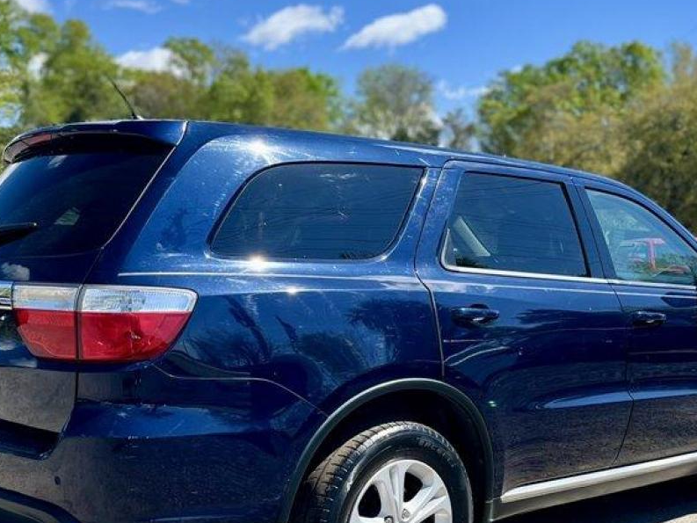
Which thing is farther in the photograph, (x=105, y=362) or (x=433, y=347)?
(x=433, y=347)

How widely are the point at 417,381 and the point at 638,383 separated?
1421 millimetres

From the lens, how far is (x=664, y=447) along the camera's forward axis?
181 inches

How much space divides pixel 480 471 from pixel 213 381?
1.29 meters

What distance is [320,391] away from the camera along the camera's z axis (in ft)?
10.6

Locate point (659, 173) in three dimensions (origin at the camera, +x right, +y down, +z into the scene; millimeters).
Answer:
(13328, -3748, 41110)

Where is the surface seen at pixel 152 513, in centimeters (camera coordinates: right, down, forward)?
(-62, 79, 300)

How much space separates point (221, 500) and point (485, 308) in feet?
4.28

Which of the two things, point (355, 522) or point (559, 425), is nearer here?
point (355, 522)

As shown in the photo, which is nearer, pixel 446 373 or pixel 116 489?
pixel 116 489

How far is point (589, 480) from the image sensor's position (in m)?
4.20

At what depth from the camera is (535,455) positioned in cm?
394

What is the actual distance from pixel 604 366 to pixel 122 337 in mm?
2205

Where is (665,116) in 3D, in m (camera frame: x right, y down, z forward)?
(13.62, -6.20, 41.35)

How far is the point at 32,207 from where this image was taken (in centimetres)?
353

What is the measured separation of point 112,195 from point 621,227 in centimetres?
252

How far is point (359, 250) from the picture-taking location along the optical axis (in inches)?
140

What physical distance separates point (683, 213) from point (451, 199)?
38.9 m

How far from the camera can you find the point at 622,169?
43430 millimetres

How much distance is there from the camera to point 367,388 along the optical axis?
3344 mm

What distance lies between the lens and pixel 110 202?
10.8ft
